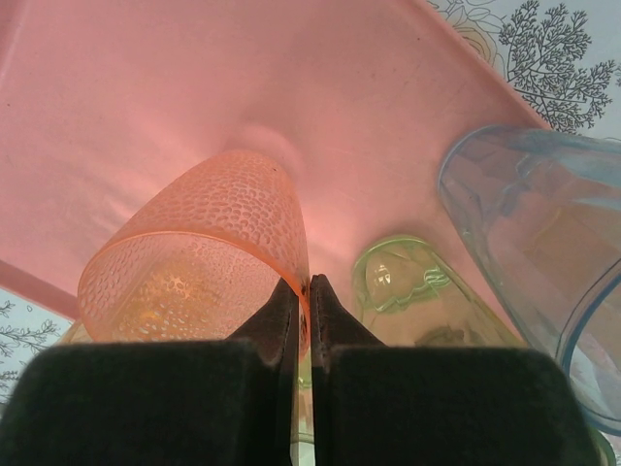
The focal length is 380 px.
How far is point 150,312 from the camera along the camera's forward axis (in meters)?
0.158

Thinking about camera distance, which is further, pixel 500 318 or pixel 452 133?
pixel 500 318

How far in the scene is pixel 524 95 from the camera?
0.208m

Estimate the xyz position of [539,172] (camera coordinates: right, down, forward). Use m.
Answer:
(0.083, -0.022, 0.138)

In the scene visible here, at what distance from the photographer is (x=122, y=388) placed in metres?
0.033

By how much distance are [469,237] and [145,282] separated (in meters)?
0.146

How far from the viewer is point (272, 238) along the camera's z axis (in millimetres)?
125

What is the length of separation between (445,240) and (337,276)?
73 millimetres

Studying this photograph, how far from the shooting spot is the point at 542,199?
12.7cm

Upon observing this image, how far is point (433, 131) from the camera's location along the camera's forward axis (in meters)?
0.212

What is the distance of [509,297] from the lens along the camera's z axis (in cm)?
13.4

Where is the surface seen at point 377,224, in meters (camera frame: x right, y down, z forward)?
(0.041, -0.004, 0.237)

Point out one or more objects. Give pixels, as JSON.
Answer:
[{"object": "pale green transparent tumbler", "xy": [408, 291]}, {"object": "pink dimpled transparent tumbler", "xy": [209, 238]}, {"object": "blue-grey transparent tumbler", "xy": [543, 243]}]

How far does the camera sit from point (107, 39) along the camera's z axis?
184 millimetres

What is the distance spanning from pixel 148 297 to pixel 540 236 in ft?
0.490

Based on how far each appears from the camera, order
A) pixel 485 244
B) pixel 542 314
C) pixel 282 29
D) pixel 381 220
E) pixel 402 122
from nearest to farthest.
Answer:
pixel 542 314
pixel 485 244
pixel 282 29
pixel 402 122
pixel 381 220

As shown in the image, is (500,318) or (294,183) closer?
(294,183)

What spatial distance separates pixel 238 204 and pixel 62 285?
18.5 cm
